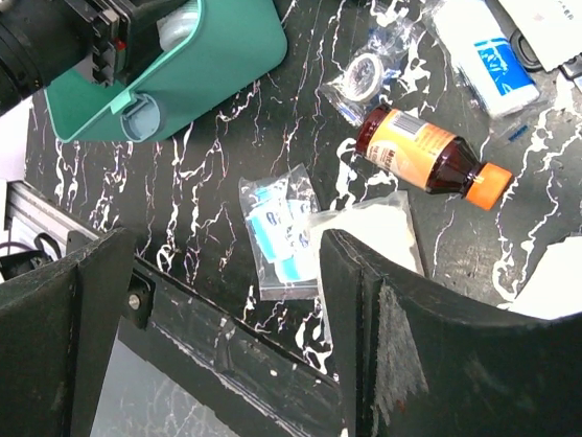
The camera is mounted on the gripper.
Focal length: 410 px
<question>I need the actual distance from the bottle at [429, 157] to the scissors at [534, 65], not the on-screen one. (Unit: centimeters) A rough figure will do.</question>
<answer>9 centimeters</answer>
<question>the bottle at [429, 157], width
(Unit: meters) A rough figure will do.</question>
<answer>0.04 meters</answer>
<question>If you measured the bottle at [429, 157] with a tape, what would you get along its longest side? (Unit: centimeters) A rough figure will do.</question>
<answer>10 centimeters</answer>
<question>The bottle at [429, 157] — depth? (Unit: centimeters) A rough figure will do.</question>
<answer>27 centimeters</answer>
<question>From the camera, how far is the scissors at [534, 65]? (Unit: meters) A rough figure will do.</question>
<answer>0.26 meters</answer>
